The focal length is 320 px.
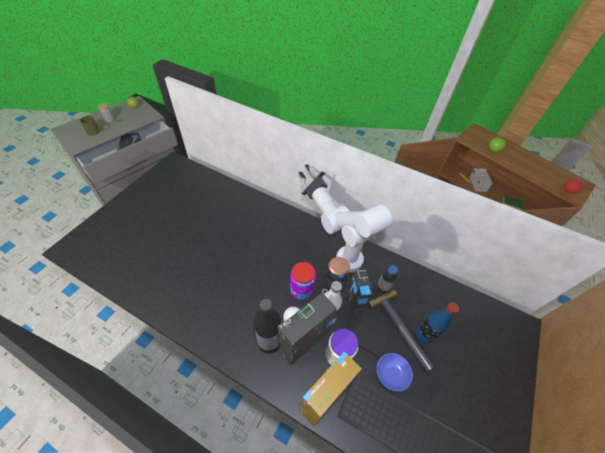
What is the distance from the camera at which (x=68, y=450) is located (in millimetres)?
1610

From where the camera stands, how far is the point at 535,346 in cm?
109.1

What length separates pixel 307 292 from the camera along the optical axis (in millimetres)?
1110

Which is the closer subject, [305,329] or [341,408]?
[305,329]

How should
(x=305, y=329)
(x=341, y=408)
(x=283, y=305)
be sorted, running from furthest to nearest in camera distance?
(x=283, y=305), (x=341, y=408), (x=305, y=329)

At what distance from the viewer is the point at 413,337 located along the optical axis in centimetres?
109.1

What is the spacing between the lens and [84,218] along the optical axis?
8.120ft

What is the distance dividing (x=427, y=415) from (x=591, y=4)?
7.829 ft

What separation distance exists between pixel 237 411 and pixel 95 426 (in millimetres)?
727

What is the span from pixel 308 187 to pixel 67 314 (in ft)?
5.998

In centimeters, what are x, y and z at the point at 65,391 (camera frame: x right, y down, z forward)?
(-57.0, 39.7, 77.3)

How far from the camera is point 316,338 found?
1002mm

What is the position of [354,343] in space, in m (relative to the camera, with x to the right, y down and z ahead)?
(0.152, 0.344, 0.942)

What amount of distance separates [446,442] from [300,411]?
414mm

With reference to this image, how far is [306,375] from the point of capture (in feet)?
3.282

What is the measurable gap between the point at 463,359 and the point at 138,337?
5.881 ft

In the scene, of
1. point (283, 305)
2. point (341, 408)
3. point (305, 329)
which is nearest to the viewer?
point (305, 329)

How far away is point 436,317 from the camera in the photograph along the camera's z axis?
3.178ft

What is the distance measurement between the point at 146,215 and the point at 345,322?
0.915 metres

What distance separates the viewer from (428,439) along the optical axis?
90.0 centimetres

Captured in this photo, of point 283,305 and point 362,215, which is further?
point 283,305

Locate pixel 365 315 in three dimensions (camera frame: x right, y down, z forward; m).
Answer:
(0.221, 0.314, 1.128)

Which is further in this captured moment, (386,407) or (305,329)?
(386,407)
